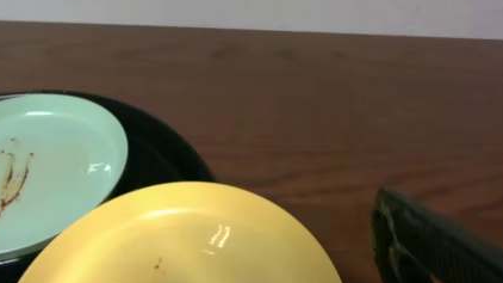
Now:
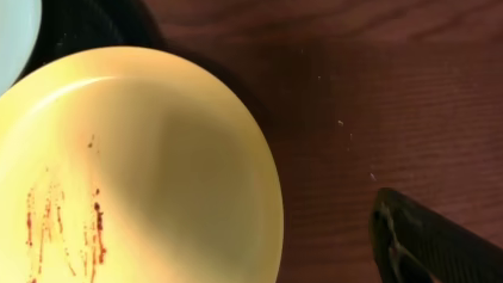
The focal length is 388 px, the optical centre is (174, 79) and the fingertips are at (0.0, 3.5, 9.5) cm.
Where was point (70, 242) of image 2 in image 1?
out of view
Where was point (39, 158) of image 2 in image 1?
[108, 276]
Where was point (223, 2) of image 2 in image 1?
[277, 171]
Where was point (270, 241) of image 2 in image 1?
out of view
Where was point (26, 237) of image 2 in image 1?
out of view
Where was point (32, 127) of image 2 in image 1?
[105, 246]
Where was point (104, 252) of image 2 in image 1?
out of view
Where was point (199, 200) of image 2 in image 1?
out of view
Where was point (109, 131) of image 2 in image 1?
[175, 256]
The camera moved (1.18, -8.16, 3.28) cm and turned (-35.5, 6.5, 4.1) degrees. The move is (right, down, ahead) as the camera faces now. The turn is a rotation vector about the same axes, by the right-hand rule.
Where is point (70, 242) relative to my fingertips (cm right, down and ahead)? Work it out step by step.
In image 1: out of view, so can't triangulate
Depth ~ 20.8 cm
Right of the camera = (x - centre x) * depth / focal length = (70 - 174) * 20.8 / 388 = -5.6 cm
Down from the camera = (y - centre y) * depth / focal length = (242 - 79) * 20.8 / 388 = 8.7 cm
From the fingertips = (right, down, depth) - fingertips = (-5.6, 8.7, 20.8) - (0.0, 3.5, 9.5) = (-5.6, 5.2, 11.3) cm
Would closing now pinch that exact spot? no
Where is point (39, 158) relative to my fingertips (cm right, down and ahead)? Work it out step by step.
In image 1: (108, 276)
Lens distortion: small
Without the rotation = (108, 276) rotated by (35.5, -6.5, -4.1) degrees = (75, 27)
Parallax in y = 27 - 158 = -131 px
Pixels from centre = 27 - 79 = -52 px
Depth = (focal length * move down - pixels from centre * move ahead) / parallax = (388 * (-8.16) - (-52) * 3.28) / (-131) = (-3166.08 - (-170.56)) / (-131) = -2995.52 / (-131) = 22.9 cm
Right of the camera = (x - centre x) * depth / focal length = (39 - 174) * 22.9 / 388 = -8.0 cm
Down from the camera = (y - centre y) * depth / focal length = (158 - 79) * 22.9 / 388 = 4.7 cm
From the fingertips = (right, down, depth) - fingertips = (-8.0, 4.7, 22.9) - (0.0, 3.5, 9.5) = (-8.0, 1.2, 13.4) cm
Would closing now pinch that exact spot? no
